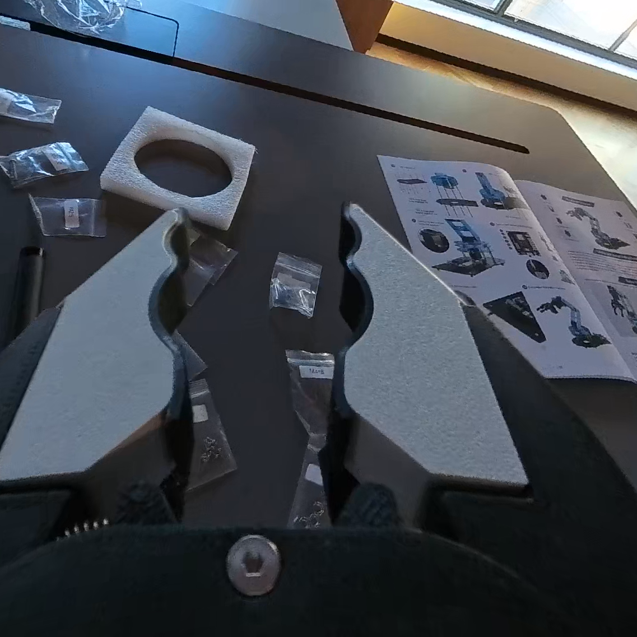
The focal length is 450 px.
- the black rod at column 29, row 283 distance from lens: 11.0 in
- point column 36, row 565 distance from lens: 2.0 in
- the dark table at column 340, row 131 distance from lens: 21.1 in
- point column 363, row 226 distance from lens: 4.7 in
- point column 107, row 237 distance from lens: 13.2 in
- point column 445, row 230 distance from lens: 19.8 in
